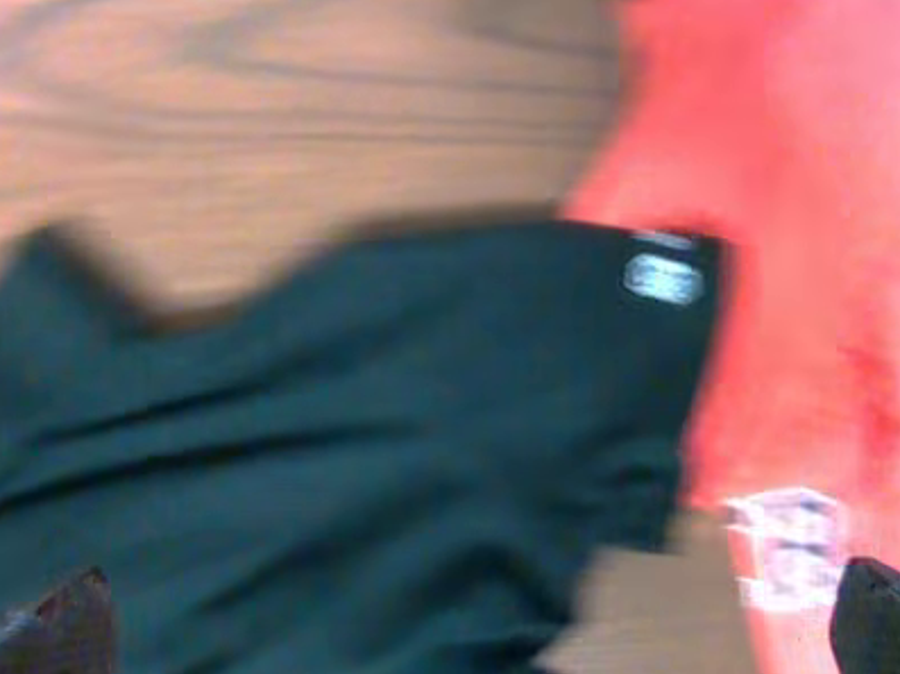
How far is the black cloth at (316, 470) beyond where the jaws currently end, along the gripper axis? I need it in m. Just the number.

0.223

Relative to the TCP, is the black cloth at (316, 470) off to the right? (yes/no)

No

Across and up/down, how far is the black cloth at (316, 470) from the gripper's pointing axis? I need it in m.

left by 0.073, down by 0.125

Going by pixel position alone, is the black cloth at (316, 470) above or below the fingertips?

Above

